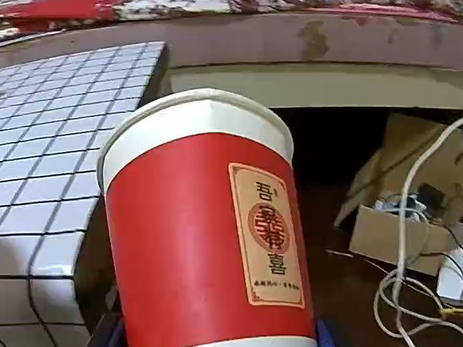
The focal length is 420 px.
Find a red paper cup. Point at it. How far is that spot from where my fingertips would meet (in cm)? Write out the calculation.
Where the fingertips would meet: at (221, 329), depth ≈ 12.9 cm
Red paper cup: at (214, 250), depth ≈ 10.1 cm
Forward = object depth - fingertip depth = 10.1 - 12.9 = -2.8 cm
Right of the fingertips ≈ -0.2 cm
Down from the fingertips ≈ -2.8 cm
Distance = √(forward² + right² + down²) = √((-2.8)² + (-0.2)² + (-2.8)²) = 4.0 cm
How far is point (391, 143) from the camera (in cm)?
92.7
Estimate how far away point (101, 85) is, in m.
0.496
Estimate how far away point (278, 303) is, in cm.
10.0
